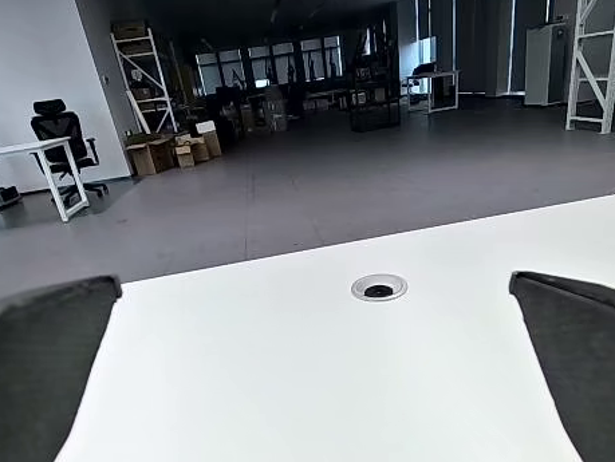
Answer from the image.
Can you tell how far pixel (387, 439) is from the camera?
Approximately 25.5 centimeters.
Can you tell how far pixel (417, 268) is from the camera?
Approximately 50.6 centimeters.
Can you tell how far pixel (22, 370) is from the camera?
Approximately 7.1 centimeters.
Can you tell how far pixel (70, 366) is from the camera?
Approximately 8.4 centimeters.
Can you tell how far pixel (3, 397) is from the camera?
Approximately 6.7 centimeters.
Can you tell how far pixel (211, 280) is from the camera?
Approximately 58.3 centimeters.
